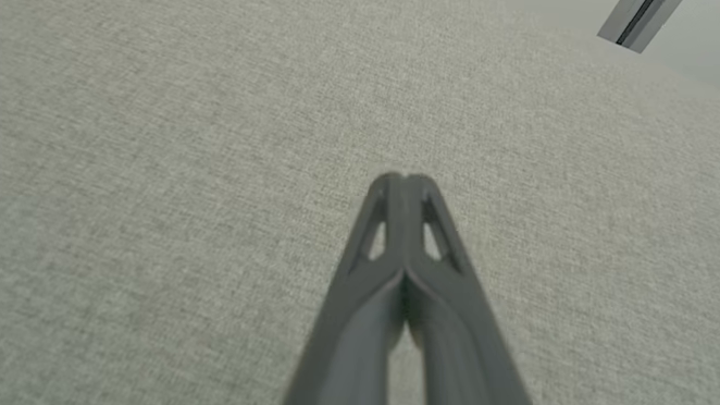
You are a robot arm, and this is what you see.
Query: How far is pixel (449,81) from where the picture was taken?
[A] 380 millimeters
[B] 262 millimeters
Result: B
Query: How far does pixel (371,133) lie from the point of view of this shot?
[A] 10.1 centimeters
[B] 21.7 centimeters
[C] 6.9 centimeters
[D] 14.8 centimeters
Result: B
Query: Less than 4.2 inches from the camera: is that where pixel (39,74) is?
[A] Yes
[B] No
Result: B
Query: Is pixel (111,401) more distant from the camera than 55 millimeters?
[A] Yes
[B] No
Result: A
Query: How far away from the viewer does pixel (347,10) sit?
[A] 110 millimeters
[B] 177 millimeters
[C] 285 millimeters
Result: C
